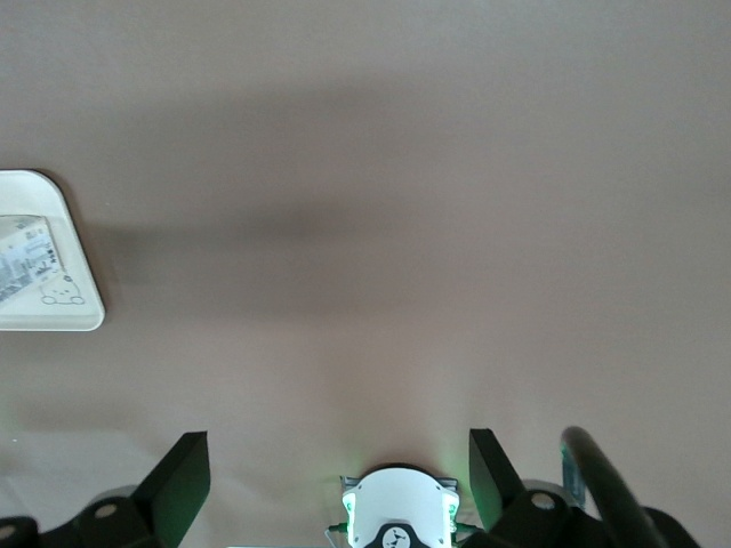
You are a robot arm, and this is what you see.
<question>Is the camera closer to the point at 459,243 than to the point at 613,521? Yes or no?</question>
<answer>no</answer>
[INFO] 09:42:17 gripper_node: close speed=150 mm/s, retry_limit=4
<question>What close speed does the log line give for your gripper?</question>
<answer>The log line gives a close speed of 150 mm/s.</answer>
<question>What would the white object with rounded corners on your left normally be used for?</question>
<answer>It's a tray, normally used for holding or carrying small items.</answer>
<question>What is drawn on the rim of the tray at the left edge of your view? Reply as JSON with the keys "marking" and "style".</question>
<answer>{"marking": "a small cartoon animal", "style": "simple line drawing"}</answer>
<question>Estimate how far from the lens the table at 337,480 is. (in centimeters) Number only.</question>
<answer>71.7</answer>
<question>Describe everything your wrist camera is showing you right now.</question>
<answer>I'm looking at a plain, greyish-beige surface with soft shadows across it. A white tray with rounded corners is partly in view on the left, with a clear or pale printed package in it. Along the bottom are my dark gripper parts and a white device with a greenish glow between them.</answer>
